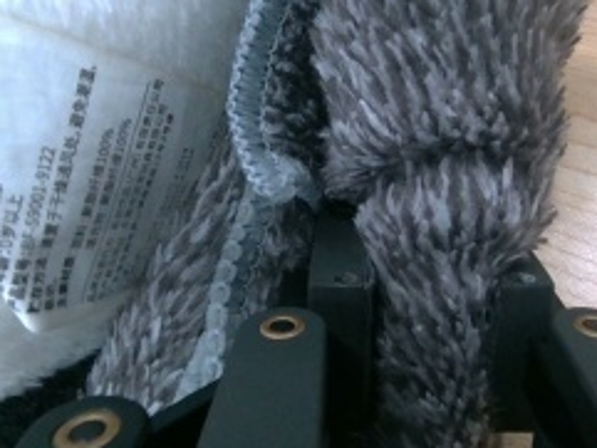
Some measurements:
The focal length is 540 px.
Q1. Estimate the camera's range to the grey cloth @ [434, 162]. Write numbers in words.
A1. Eight centimetres

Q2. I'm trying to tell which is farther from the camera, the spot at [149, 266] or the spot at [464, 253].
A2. The spot at [149, 266]

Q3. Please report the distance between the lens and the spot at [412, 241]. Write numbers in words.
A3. Eight centimetres

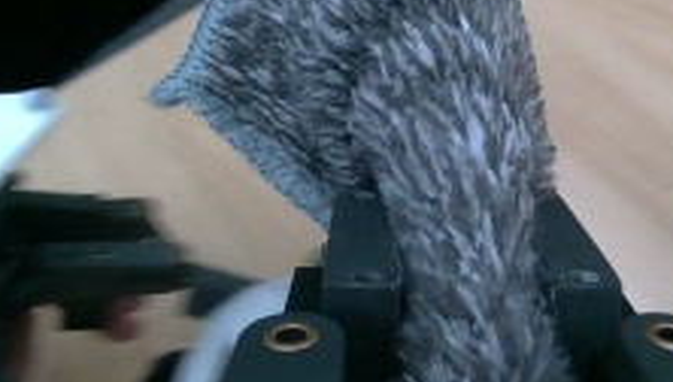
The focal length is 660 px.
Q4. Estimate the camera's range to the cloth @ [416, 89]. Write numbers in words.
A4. Nine centimetres

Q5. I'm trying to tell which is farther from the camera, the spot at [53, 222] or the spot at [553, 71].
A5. The spot at [553, 71]

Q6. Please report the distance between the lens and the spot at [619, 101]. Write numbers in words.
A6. Thirty-two centimetres

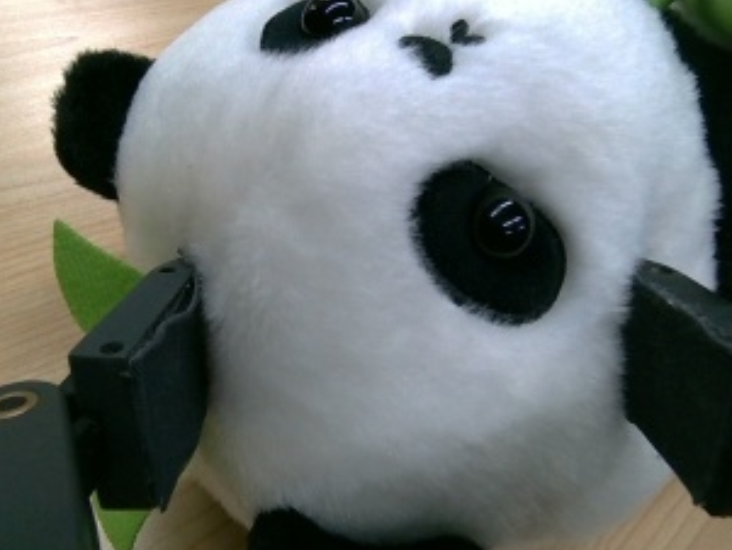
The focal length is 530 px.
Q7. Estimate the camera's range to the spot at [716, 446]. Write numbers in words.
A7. Six centimetres

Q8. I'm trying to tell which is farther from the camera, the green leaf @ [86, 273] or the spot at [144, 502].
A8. The green leaf @ [86, 273]

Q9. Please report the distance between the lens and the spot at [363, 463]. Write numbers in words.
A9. Seven centimetres

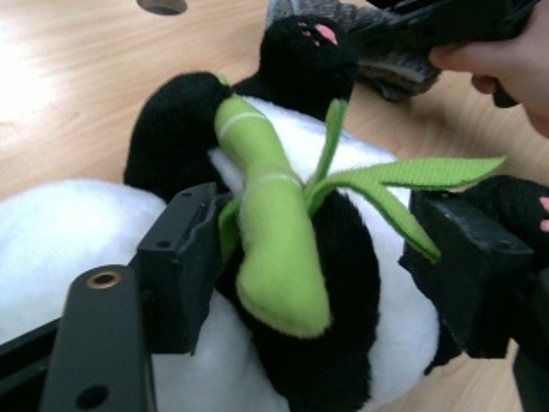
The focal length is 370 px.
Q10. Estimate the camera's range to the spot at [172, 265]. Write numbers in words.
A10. Seven centimetres

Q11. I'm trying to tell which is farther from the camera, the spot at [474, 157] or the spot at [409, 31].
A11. The spot at [474, 157]

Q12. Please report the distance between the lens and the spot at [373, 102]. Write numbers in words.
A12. Thirty-five centimetres

